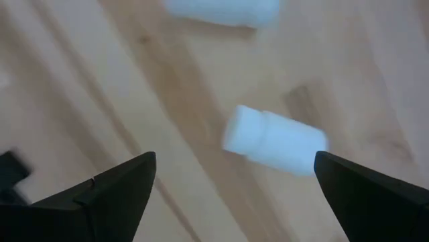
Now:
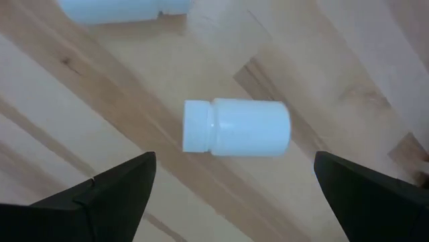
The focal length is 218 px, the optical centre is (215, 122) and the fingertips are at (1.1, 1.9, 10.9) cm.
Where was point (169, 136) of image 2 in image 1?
[211, 131]
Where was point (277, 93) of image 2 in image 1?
[315, 121]
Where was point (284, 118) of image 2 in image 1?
[320, 146]
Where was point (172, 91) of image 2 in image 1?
[227, 93]
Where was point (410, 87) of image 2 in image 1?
out of view
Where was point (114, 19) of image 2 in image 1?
[205, 18]
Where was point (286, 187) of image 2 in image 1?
[297, 207]
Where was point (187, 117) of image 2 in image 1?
[240, 121]
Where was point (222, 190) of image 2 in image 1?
[241, 193]
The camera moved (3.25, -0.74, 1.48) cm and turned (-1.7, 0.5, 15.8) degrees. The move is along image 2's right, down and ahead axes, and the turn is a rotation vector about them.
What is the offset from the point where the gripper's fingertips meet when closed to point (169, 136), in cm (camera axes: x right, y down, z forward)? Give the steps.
Match in image 1: (211, 131)
Lens distortion: small
Without the rotation = (211, 131) rotated by (1.7, -0.5, -15.8) degrees = (211, 126)
Parallax in x = 211 − 169 = 42 px
Pixels from centre = 211 − 215 = -4 px
Depth = (focal length × move right − pixels from centre × move ahead) ÷ parallax = (218 × 3.25 − (-4) × 1.48) ÷ 42 = (708.5 − (-5.92)) ÷ 42 = 714.42 ÷ 42 = 17.0 cm
Right of the camera = (x − centre x) × depth ÷ focal length = (169 − 215) × 17.0 ÷ 218 = -3.6 cm
Down from the camera = (y − centre y) × depth ÷ focal length = (136 − 122) × 17.0 ÷ 218 = 1.1 cm
Offset = (right, down, depth) − fingertips = (-3.6, 1.1, 17.0) − (1.1, 1.9, 10.9) = (-4.7, -0.8, 6.1) cm
Between the fingers? no
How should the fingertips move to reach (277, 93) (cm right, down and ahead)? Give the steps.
Match in image 1: (315, 121)
Lens distortion: small
Without the rotation = (315, 121) rotated by (1.7, -0.5, -15.8) degrees = (308, 88)
Parallax in x = 308 − 277 = 31 px
Pixels from centre = 308 − 215 = 93 px
Depth = (focal length × move right − pixels from centre × move ahead) ÷ parallax = (218 × 3.25 − 93 × 1.48) ÷ 31 = (708.5 − 137.64) ÷ 31 = 570.86 ÷ 31 = 18.4 cm
Right of the camera = (x − centre x) × depth ÷ focal length = (277 − 215) × 18.4 ÷ 218 = 5.2 cm
Down from the camera = (y − centre y) × depth ÷ focal length = (93 − 122) × 18.4 ÷ 218 = -2.4 cm
Offset = (right, down, depth) − fingertips = (5.2, -2.4, 18.4) − (1.1, 1.9, 10.9) = (4.1, -4.3, 7.5) cm
Between the fingers? no
